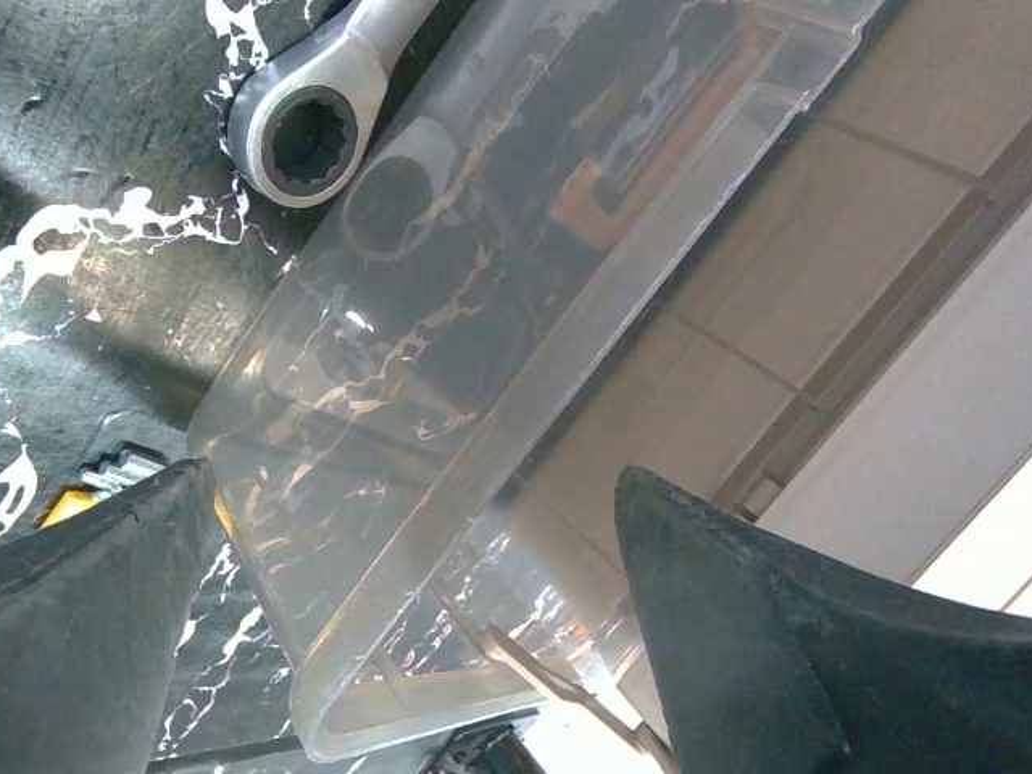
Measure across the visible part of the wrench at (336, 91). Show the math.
Physical span: about 2.9 cm
Endpoints: (271, 60), (376, 111)
Apparent span = sqrt((376 - 271)^2 + (111 - 60)^2) = 117 px
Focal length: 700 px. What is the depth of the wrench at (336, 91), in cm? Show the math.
Depth = focal length * physical span / apparent span = 700 * 2.9 / 117 = 17.4 cm
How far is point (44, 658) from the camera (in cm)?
8.4
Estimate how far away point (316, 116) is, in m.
0.180
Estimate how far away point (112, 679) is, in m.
0.102
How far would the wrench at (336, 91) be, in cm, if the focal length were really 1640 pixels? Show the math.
Depth = focal length * physical span / apparent span = 1640 * 2.9 / 117 = 40.6 cm
